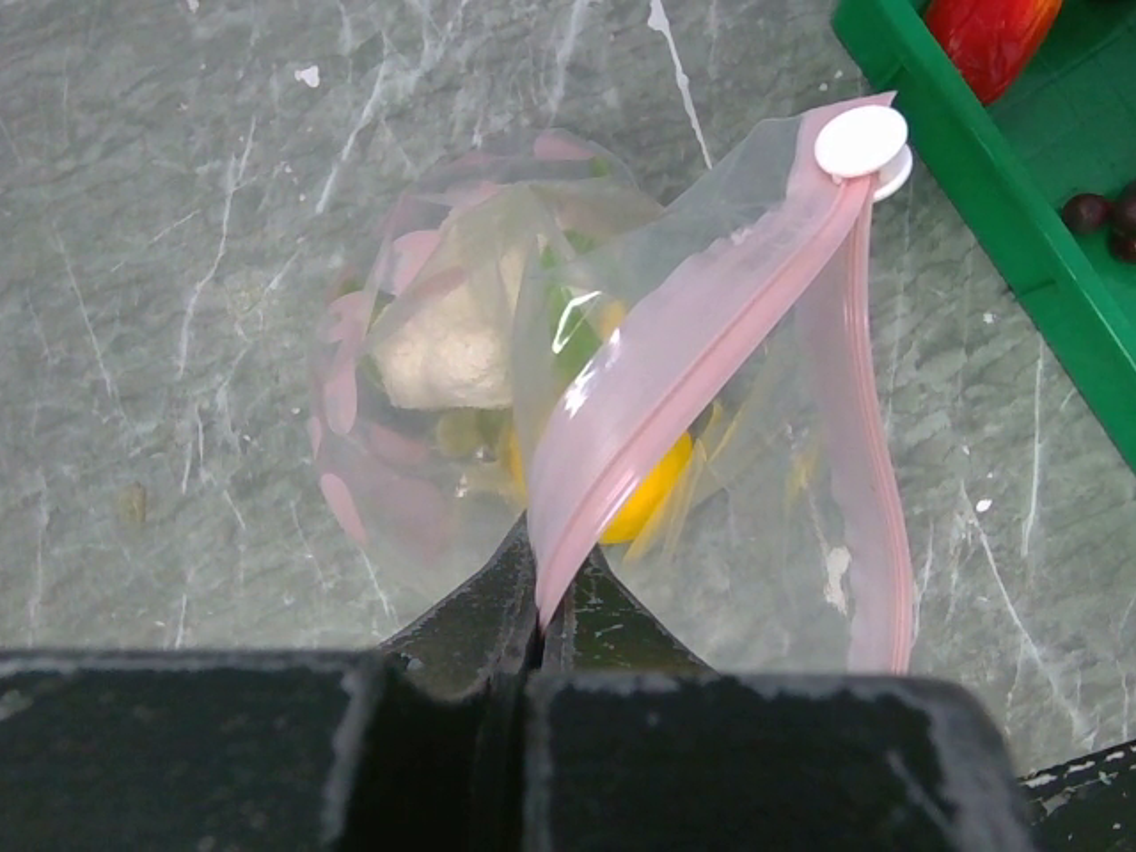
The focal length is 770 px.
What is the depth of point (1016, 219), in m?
0.34
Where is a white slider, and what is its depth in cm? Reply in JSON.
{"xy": [861, 149], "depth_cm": 13.2}
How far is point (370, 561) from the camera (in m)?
0.37
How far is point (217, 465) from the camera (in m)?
0.36
